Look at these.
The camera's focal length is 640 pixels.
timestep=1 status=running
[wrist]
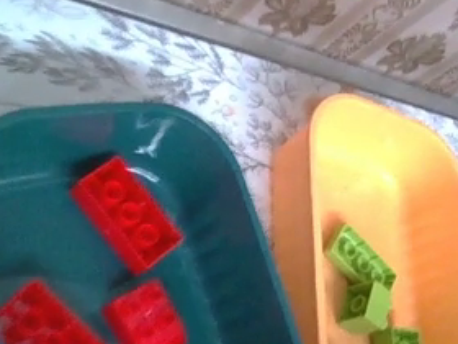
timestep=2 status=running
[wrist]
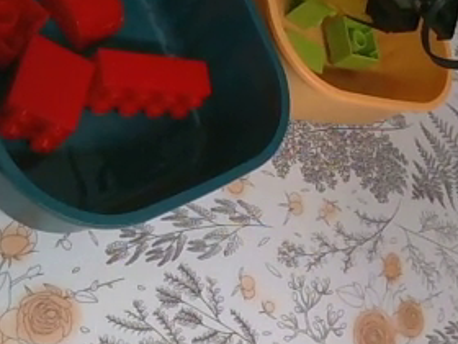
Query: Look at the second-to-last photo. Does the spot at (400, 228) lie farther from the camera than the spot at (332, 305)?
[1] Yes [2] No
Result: [1] Yes
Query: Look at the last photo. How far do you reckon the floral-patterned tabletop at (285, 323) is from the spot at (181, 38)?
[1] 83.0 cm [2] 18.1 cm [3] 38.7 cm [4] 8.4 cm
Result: [2] 18.1 cm
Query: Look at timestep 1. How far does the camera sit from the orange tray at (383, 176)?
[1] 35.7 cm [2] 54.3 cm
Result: [2] 54.3 cm
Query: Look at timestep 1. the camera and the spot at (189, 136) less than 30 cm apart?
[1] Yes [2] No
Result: [2] No
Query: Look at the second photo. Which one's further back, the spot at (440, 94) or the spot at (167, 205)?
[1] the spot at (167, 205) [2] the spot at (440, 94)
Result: [2] the spot at (440, 94)
